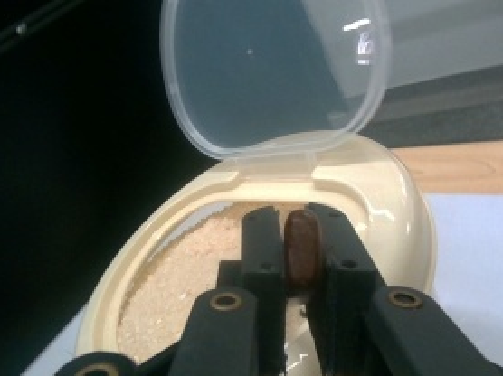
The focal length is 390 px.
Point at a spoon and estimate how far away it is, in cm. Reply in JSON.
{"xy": [303, 246], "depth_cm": 8.9}
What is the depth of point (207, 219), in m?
0.268
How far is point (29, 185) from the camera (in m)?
1.024
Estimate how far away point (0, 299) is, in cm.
100.8
